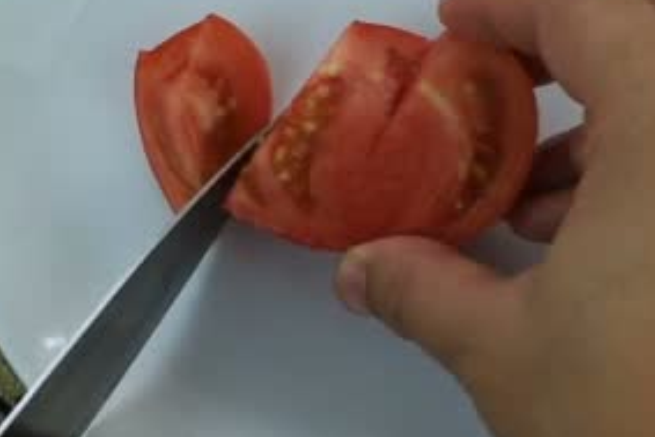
How far does the tomato half located at 394,144 extend at its longest? (in centimetres) Answer in JSON.

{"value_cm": 6.6}

